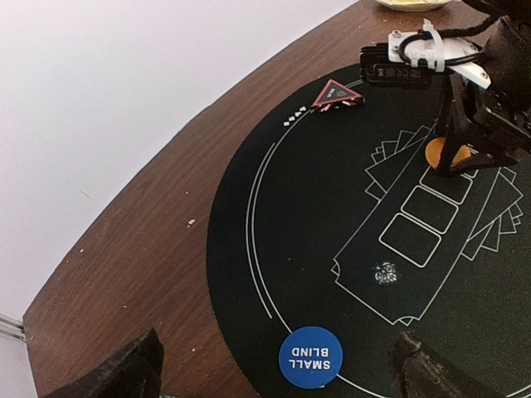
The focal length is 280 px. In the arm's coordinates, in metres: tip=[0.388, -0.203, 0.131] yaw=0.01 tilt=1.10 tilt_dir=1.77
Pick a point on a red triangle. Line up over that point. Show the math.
Red triangle: at (328, 95)
Going straight down, the gripper lands at: (328, 367)
Error right in the image: about 0.037 m
Error up in the image: about 0.301 m
Image right, in the arm's axes = (cos(yaw), sin(yaw)) = (cos(0.01), sin(0.01)) = (1.000, 0.010)
Image up, in the arm's axes = (-sin(yaw), cos(yaw)) = (-0.010, 1.000)
Move = error right * image right + error up * image up = 0.037 * (1.000, 0.010) + 0.301 * (-0.010, 1.000) = (0.034, 0.301) m
Target = tip + move = (0.388, -0.203) + (0.034, 0.301) = (0.422, 0.098) m
Distance to move = sqrt(0.034^2 + 0.301^2) = 0.303 m
Lined up already (within 0.02 m)? 0.303 >= 0.02, so no
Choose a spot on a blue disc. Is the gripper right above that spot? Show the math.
Blue disc: at (310, 356)
Going straight down, the gripper lands at: (328, 367)
Error right in the image: about -0.012 m
Error up in the image: about 0.010 m
Image right, in the arm's axes = (cos(yaw), sin(yaw)) = (cos(0.01), sin(0.01)) = (1.000, 0.010)
Image up, in the arm's axes = (-sin(yaw), cos(yaw)) = (-0.010, 1.000)
Move = error right * image right + error up * image up = -0.012 * (1.000, 0.010) + 0.010 * (-0.010, 1.000) = (-0.012, 0.010) m
Target = tip + move = (0.388, -0.203) + (-0.012, 0.010) = (0.376, -0.193) m
Distance to move = sqrt((-0.012)^2 + 0.010^2) = 0.016 m
Lined up (within 0.02 m)? 0.016 < 0.02, so yes
